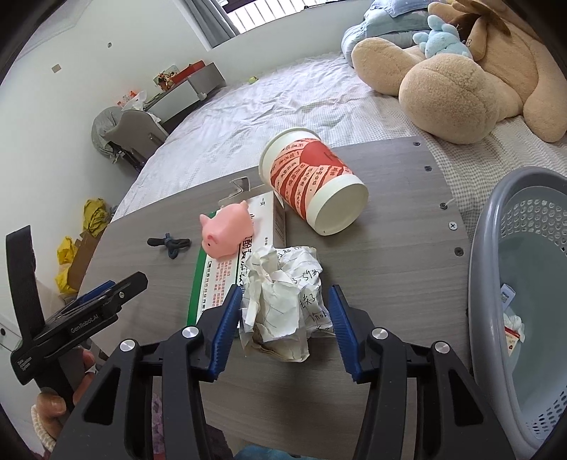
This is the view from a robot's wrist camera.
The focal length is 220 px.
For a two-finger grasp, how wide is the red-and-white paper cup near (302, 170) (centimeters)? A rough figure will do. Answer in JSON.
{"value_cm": 5}

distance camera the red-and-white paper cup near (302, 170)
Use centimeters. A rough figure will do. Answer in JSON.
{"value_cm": 16}

